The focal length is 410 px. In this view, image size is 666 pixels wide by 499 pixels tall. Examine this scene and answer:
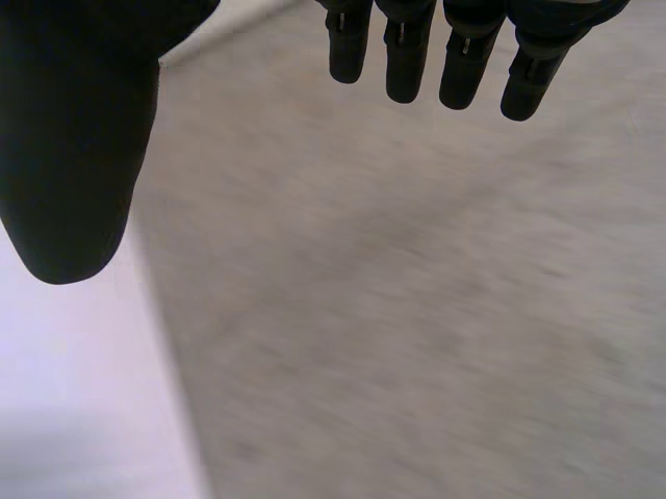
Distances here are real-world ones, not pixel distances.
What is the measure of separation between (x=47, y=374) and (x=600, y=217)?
717 mm

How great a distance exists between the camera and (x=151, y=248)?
722 mm

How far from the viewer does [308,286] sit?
642 mm

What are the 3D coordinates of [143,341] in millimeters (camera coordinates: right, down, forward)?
(-266, 136, 582)

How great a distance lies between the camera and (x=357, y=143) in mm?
722

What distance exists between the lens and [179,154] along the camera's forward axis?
2.591 ft

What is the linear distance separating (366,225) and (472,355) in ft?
0.821

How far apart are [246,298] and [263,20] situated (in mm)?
619

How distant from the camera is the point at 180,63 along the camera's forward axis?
0.884 m

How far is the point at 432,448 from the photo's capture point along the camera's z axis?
0.528 m

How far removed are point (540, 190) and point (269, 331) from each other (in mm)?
470

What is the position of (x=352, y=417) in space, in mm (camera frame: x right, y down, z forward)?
(31, 235, 561)

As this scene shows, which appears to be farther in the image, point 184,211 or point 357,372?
point 184,211

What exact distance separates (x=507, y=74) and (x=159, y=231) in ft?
2.218

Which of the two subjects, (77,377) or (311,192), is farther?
(311,192)

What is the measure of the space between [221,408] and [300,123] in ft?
1.658

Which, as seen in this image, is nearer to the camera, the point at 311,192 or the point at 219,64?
the point at 311,192

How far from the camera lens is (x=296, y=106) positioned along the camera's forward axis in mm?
779

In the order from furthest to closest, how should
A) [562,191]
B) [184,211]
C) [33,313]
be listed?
[184,211] → [562,191] → [33,313]

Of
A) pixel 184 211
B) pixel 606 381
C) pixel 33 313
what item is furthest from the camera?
pixel 184 211

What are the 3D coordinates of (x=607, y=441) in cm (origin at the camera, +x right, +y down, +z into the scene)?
(34.0, 23.9, 49.6)

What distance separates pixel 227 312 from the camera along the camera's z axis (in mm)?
652

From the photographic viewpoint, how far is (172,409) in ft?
1.876
